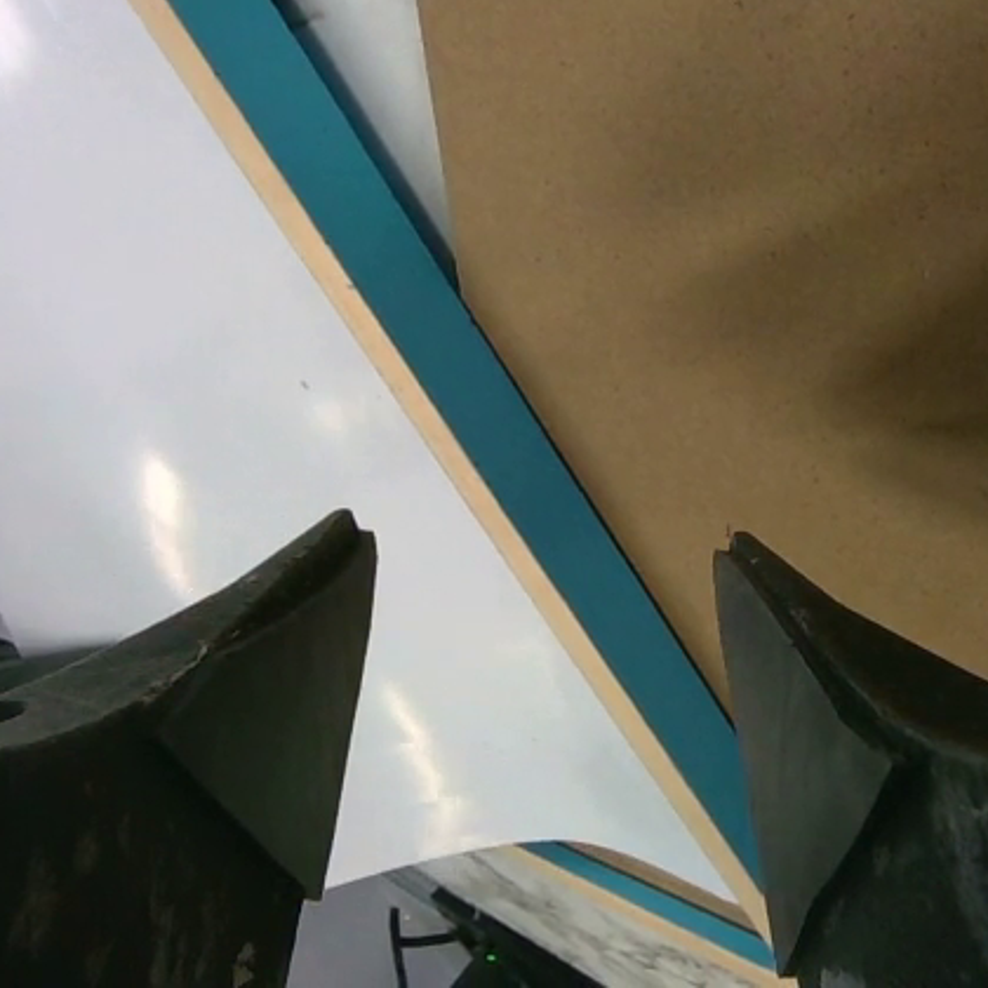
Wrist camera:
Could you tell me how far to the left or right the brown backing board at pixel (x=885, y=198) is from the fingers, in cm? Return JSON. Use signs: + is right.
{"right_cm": 4.9}

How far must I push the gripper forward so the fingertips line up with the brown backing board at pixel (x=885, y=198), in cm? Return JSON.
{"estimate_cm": 2.5}

